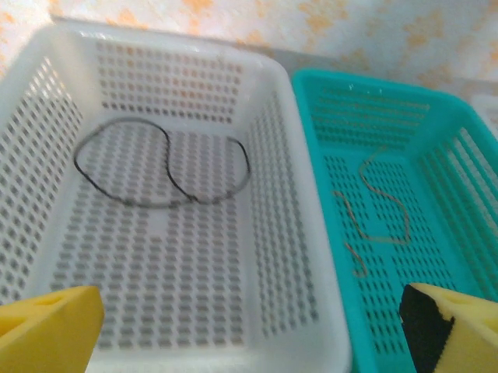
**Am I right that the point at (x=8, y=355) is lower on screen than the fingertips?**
yes

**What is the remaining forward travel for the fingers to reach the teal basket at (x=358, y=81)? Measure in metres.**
0.335

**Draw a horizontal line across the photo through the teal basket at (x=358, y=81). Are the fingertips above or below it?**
below

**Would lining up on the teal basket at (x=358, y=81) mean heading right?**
yes

